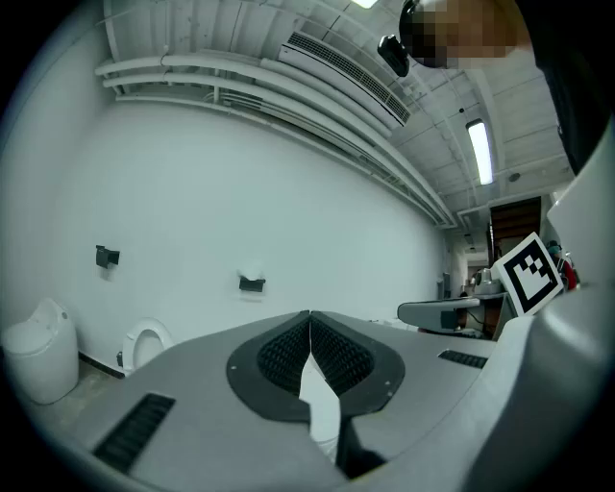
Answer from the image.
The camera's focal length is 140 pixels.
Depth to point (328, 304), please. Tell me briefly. Looks like 127 centimeters.
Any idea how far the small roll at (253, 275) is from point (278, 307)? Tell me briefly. Estimated: 32 centimeters.
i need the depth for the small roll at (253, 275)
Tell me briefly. Maybe 102 centimeters.
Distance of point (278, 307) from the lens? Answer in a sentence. Its depth is about 107 centimeters.
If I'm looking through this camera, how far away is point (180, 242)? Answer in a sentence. It's roughly 81 centimeters from the lens.
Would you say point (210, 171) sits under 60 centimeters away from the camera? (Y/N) N
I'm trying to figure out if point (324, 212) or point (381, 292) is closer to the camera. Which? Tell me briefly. Point (324, 212).
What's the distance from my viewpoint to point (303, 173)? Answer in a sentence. That's 133 centimeters.
